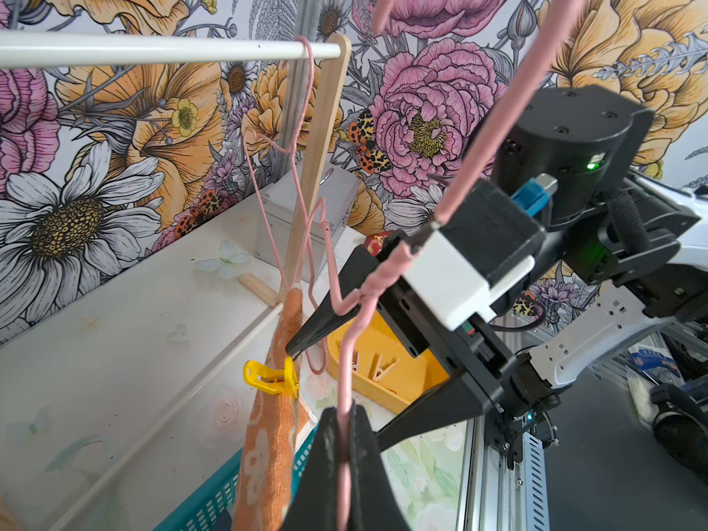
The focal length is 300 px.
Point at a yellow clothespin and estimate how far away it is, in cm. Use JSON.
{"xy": [272, 380], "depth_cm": 19.4}
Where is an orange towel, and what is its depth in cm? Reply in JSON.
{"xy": [272, 428], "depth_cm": 19.3}
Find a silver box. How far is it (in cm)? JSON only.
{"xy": [340, 183], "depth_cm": 72.7}
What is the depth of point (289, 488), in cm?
17.8
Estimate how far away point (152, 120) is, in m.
0.501
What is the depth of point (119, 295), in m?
0.547
